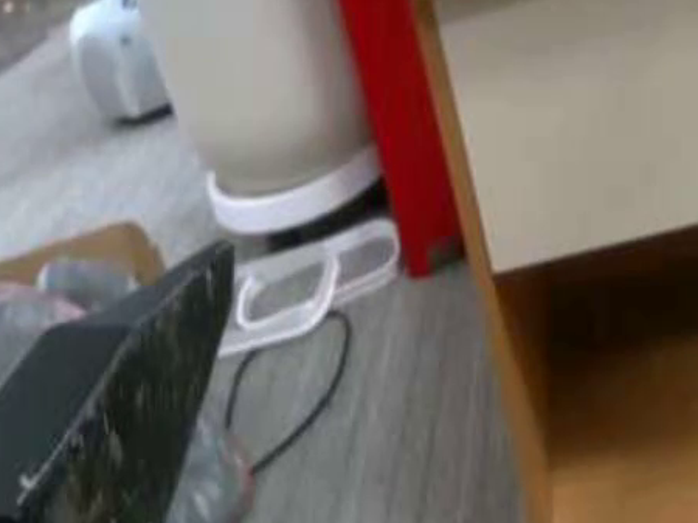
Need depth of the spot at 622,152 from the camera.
43.9 centimetres
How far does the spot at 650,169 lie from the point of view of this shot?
43.9 centimetres
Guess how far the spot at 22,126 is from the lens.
260.8 centimetres
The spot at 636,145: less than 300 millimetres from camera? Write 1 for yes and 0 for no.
0
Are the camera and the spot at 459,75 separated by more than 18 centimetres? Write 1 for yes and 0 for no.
1
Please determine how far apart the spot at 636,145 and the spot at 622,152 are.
0.9 centimetres
